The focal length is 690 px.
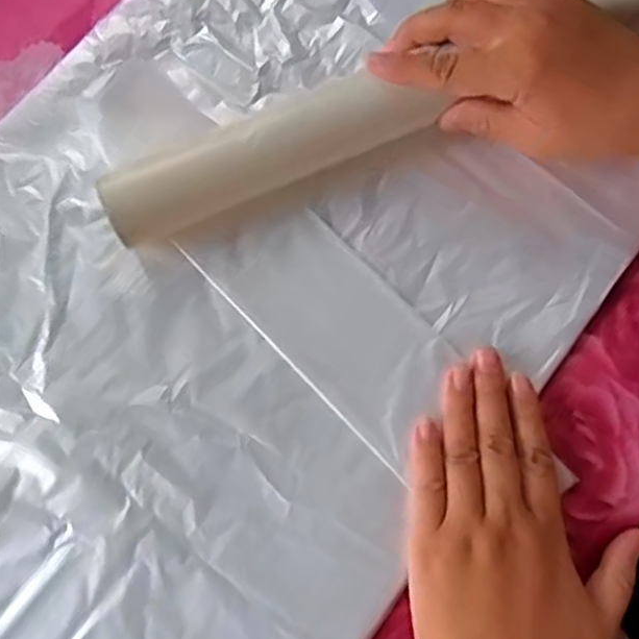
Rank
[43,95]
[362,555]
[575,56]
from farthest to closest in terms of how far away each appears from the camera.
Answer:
[43,95]
[362,555]
[575,56]

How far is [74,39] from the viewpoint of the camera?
38.1cm

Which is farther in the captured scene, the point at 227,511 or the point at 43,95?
the point at 43,95

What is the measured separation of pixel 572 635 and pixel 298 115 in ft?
0.851

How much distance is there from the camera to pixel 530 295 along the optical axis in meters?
0.344

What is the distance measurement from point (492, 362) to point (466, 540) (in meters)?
0.081

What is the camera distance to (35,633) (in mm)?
320

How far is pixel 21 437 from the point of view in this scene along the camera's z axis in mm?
335

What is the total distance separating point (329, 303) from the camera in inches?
13.65

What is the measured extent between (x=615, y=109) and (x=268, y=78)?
7.07 inches

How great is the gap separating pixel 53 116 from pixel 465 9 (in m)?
0.218

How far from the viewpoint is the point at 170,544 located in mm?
328

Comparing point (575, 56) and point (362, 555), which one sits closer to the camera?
point (575, 56)

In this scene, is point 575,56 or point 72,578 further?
point 72,578

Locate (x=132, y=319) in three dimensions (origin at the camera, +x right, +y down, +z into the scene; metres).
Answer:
(-0.092, -0.001, 0.346)

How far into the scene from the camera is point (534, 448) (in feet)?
1.058

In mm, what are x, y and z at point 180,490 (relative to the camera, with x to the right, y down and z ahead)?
(-64, 78, 332)

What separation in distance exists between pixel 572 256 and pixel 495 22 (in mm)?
122

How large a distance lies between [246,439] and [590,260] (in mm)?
193

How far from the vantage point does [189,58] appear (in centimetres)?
37.0

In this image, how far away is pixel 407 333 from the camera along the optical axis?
0.343m

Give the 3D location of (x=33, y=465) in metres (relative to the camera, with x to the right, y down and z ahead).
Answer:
(-0.132, 0.066, 0.332)

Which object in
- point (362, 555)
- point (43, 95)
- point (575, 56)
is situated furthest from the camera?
point (43, 95)
